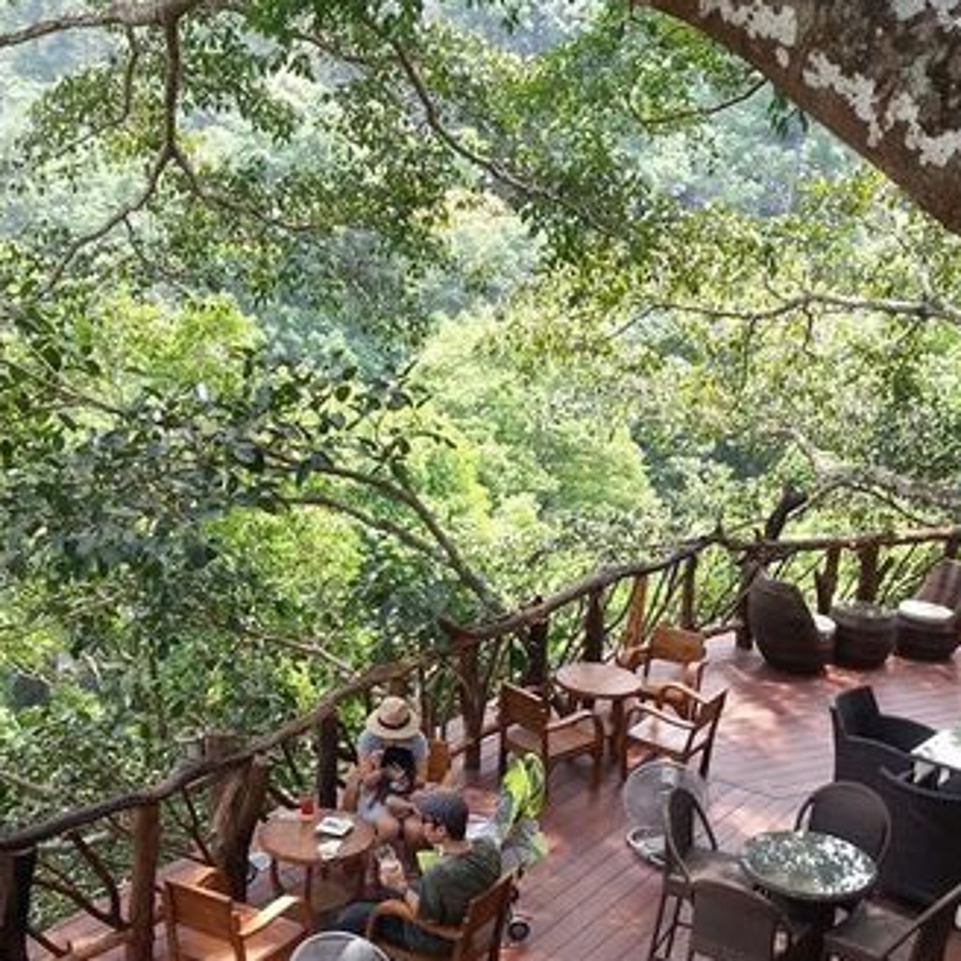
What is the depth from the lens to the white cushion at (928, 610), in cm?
1051.6
